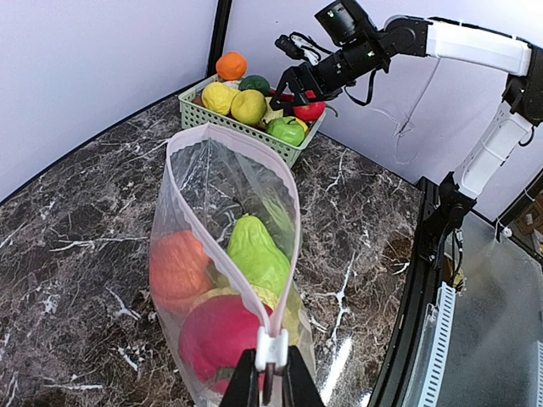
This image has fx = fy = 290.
<question>Quick one: depth of point (439, 120)? Tell me briefly.</question>
<answer>63.8 cm from the camera.</answer>
<question>Point (130, 139) closer than point (388, 180)?</question>
<answer>yes</answer>
<question>Point (30, 197) or point (140, 75): which one is nearer the camera? Tell me briefly.</question>
<answer>Going with point (30, 197).</answer>
<question>From where this photo was taken, how far away is point (370, 325)? Tell me briefly.</question>
<answer>Roughly 42.1 cm.</answer>
<question>Find the distance between point (112, 225) and the camera. Answer in a sentence.</question>
<answer>I'd estimate 43.8 cm.</answer>
